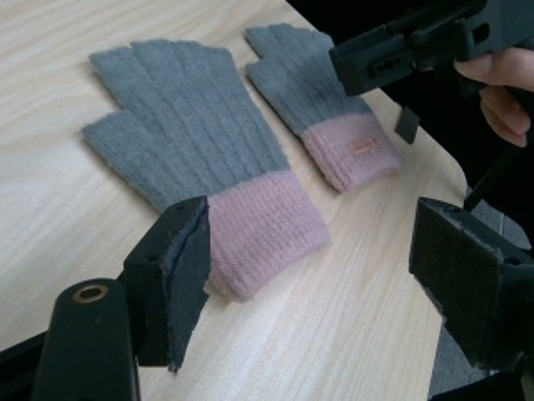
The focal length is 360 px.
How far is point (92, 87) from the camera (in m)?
0.20
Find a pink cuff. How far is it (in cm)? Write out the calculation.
Position in the image: (347, 144)
Opposite edges: (337, 116), (365, 183)
Span in pixels = sqrt((365 - 337)^2 + (183 - 116)^2) = 73 px
Physical span ≈ 5.4 cm
Depth = focal length * physical span / span in pixels = 360 * 5.4 / 73 = 26.6 cm
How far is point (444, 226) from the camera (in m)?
0.09
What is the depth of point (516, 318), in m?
0.07
